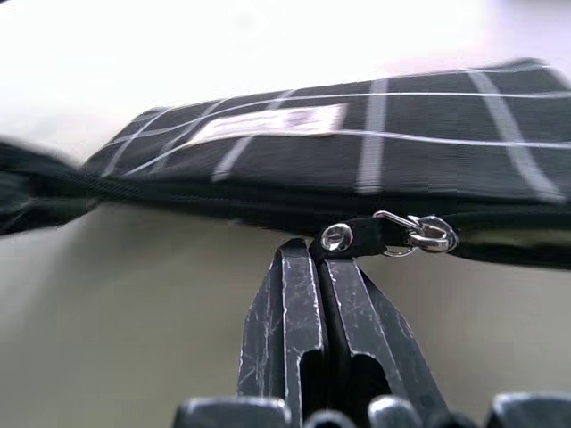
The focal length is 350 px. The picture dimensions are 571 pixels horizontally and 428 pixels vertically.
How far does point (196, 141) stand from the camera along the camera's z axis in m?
0.136

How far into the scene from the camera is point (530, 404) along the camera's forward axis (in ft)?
0.152

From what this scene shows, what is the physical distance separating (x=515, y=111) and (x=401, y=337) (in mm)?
95

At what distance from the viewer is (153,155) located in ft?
0.452

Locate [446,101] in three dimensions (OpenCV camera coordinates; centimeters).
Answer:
(6.1, -4.1, 12.8)

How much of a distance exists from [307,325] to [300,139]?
7.4 cm

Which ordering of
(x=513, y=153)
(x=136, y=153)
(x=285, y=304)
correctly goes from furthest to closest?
1. (x=136, y=153)
2. (x=513, y=153)
3. (x=285, y=304)

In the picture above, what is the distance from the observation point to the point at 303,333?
0.198 feet

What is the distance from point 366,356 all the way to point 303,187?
2.07 inches

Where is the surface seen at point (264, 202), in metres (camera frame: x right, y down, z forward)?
(-0.005, -0.003, 0.106)

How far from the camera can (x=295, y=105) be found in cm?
14.6

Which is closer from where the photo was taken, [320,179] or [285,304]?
[285,304]

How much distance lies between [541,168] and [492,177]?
1.3 cm

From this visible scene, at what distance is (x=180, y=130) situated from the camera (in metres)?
0.151

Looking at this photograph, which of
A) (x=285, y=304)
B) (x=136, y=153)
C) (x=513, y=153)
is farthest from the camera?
(x=136, y=153)

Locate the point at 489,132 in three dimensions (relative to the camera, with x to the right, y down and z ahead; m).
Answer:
(0.065, -0.025, 0.109)

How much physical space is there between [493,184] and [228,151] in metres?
0.081

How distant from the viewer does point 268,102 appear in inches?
6.03

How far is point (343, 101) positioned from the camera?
5.47 inches

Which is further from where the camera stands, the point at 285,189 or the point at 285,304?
the point at 285,189

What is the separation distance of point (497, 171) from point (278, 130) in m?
0.071

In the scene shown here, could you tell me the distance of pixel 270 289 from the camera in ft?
0.229

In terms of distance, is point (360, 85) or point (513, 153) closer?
point (513, 153)
